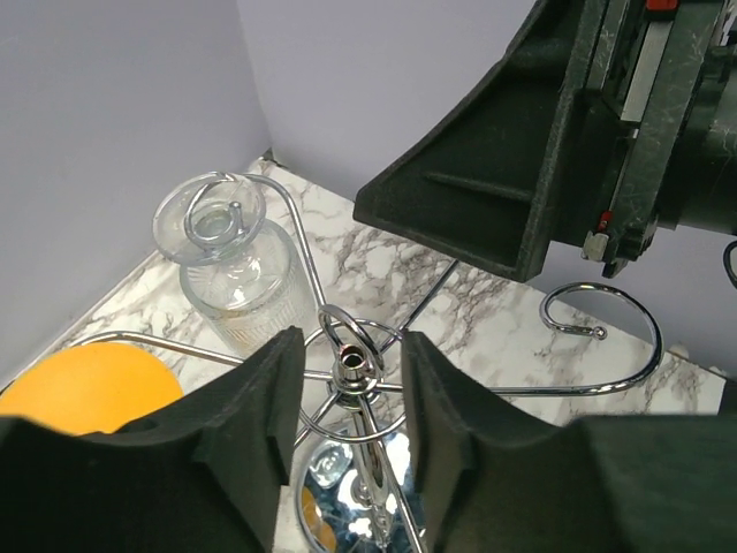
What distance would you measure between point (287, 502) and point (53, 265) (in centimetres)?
38.5

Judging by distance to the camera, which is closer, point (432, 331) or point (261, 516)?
point (261, 516)

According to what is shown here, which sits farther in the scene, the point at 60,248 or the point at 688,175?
the point at 60,248

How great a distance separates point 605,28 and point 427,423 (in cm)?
10.4

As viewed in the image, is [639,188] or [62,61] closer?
[639,188]

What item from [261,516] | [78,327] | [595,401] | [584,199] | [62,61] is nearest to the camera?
[261,516]

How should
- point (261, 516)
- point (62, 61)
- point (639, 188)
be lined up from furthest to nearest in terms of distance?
point (62, 61), point (639, 188), point (261, 516)

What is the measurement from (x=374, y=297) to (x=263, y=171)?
0.300 metres

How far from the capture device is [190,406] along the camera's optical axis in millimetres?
83

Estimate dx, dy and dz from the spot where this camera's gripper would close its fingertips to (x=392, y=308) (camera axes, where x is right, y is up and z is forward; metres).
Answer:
(0.032, -0.014, 0.434)

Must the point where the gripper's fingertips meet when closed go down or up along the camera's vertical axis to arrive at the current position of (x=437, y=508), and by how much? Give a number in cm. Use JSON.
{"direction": "down", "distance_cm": 2.0}

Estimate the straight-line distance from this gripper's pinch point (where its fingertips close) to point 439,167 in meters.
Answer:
0.067

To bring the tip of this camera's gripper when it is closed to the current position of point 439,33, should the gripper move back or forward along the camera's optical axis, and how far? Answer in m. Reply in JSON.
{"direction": "forward", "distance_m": 0.311}

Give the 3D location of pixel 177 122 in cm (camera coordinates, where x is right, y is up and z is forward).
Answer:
(-25.4, 20.8, 58.5)

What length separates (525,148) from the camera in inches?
5.52

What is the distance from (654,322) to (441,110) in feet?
1.216

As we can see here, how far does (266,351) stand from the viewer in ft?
0.386

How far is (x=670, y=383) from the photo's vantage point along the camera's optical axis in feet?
1.718

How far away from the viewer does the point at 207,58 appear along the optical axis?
57.8cm

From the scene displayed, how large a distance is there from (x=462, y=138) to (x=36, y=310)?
58.0 cm

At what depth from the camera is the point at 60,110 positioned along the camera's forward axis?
0.457 meters

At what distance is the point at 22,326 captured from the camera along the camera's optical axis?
0.525 metres

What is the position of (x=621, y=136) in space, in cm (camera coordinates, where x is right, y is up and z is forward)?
(8.1, 4.7, 14.5)

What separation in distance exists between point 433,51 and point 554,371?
38.7 centimetres

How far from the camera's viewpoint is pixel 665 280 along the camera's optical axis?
515 millimetres

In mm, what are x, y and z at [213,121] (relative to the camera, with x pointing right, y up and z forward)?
(-224, 227, 635)

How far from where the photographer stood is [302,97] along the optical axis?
0.641 m
